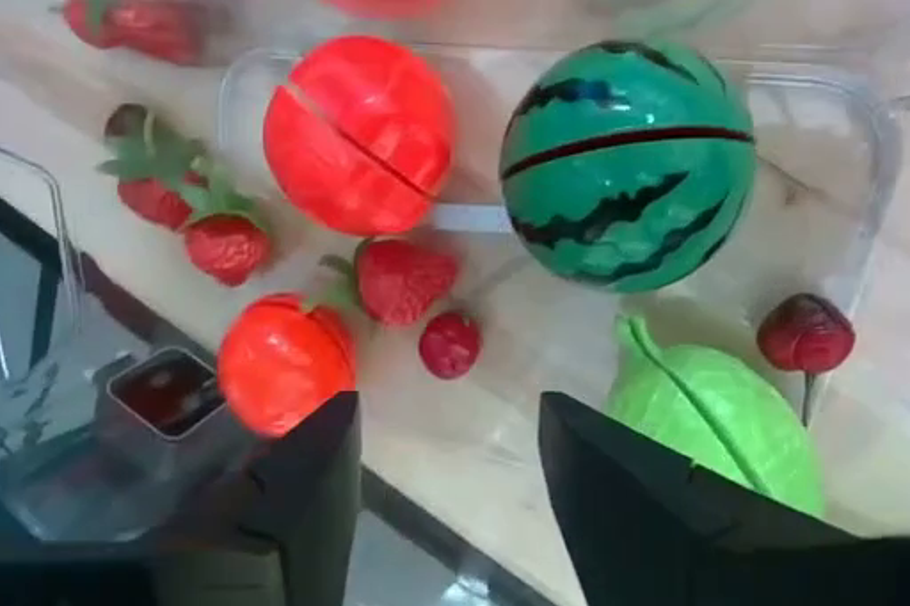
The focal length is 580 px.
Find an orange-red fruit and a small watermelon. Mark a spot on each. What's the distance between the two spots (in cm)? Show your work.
Orange-red fruit: pixel (285, 363), depth ≈ 20.8 cm
Small watermelon: pixel (628, 164), depth ≈ 12.4 cm
Gap in the image plane ≈ 10.4 cm
Depth gap = 20.8 − 12.4 = 8.4 cm
Distance = √(gap in the image plane² + depth gap²) = √(10.4² + 8.4²) = 13.4 cm
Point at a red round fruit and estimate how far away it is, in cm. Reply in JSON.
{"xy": [359, 135], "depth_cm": 15.1}
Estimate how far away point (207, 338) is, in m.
0.277
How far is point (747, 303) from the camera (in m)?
0.180
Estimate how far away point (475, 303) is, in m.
0.216
